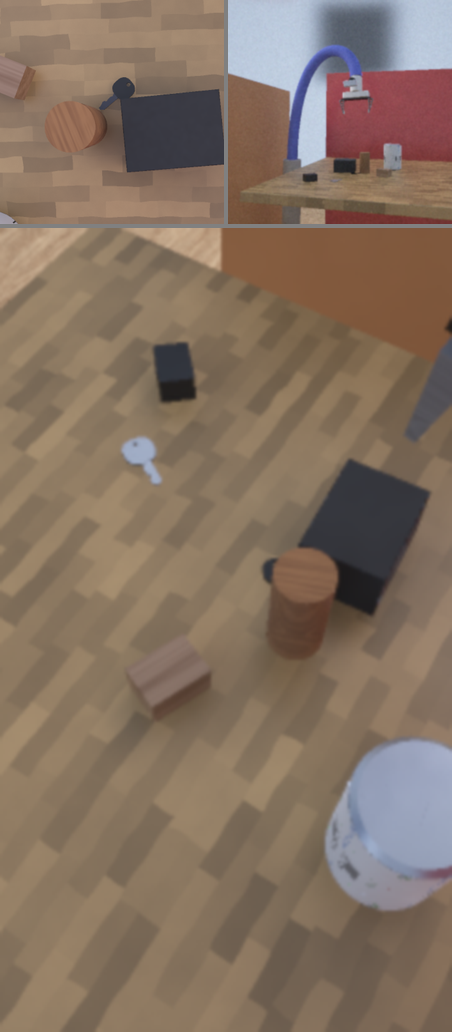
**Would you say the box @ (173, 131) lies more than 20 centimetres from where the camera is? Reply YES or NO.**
YES.

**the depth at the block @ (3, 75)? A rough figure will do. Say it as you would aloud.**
Thirty-three centimetres.

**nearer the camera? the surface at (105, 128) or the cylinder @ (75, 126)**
The cylinder @ (75, 126).

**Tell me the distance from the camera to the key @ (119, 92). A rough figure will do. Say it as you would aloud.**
Thirty-five centimetres.

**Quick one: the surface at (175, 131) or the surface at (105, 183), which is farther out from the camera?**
The surface at (105, 183).

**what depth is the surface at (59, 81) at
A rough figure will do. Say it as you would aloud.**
Thirty-six centimetres.

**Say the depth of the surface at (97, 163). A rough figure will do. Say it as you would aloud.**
Thirty-five centimetres.

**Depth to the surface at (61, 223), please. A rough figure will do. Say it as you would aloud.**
Thirty-five centimetres.

